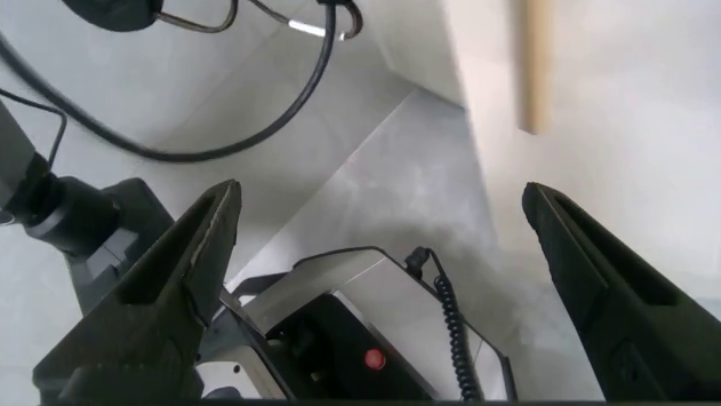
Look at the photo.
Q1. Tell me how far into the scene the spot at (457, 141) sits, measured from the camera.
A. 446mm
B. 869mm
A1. B

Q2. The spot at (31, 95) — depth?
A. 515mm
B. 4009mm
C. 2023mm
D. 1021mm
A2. A

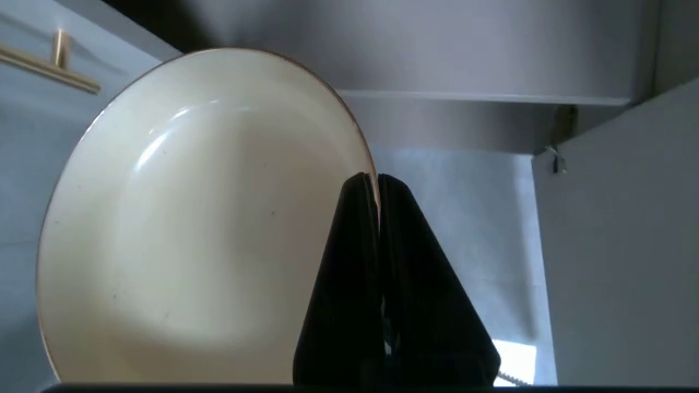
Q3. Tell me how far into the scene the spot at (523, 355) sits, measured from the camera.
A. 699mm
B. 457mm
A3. A

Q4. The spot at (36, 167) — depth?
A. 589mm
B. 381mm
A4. A

